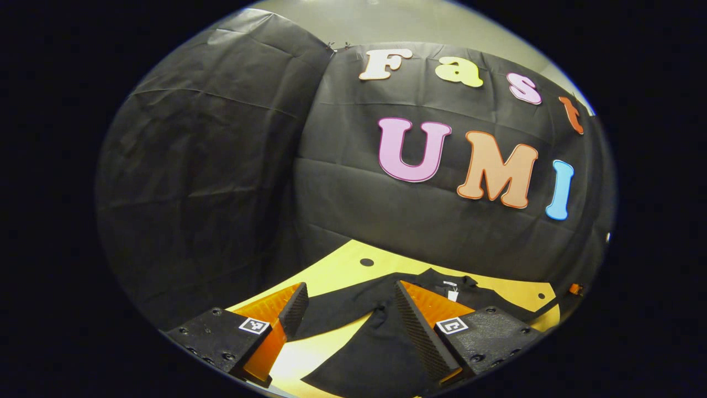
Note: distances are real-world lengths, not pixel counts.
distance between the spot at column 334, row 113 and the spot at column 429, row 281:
100.5 centimetres
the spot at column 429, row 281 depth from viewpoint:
47.1 centimetres
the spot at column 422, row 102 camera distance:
66.7 centimetres
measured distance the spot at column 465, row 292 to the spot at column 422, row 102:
90.5 centimetres
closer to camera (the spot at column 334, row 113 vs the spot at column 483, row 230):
The spot at column 483, row 230
